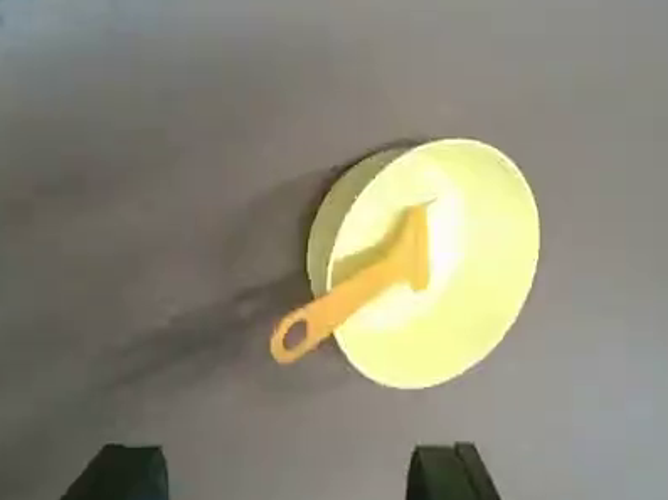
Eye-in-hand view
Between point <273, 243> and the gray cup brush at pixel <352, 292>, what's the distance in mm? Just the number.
49
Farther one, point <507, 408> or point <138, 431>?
point <507, 408>
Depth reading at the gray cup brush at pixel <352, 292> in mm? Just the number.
279
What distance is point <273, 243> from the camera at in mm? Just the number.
304
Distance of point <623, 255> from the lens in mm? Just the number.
428
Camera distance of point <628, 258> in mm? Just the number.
432
